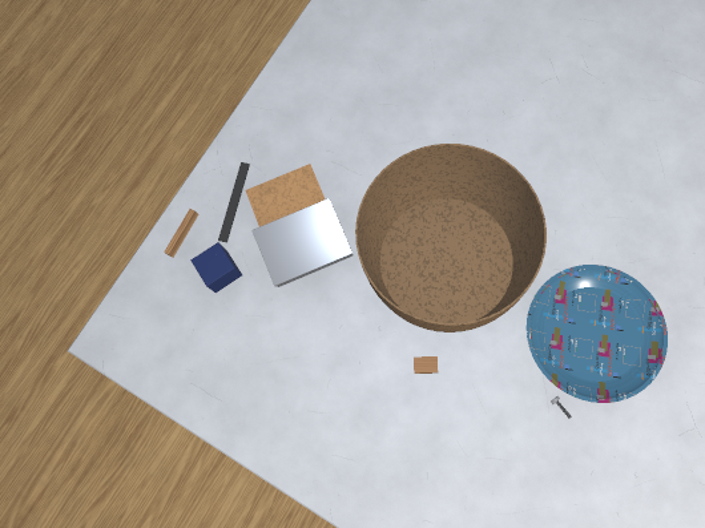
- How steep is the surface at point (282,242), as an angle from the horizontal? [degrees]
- about 12°
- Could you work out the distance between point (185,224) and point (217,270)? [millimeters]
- about 97 millimeters
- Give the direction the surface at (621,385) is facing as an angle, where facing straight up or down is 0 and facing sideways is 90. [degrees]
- about 31°
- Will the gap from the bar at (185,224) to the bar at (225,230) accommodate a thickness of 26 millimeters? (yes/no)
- yes
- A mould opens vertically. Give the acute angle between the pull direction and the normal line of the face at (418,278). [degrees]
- about 0°
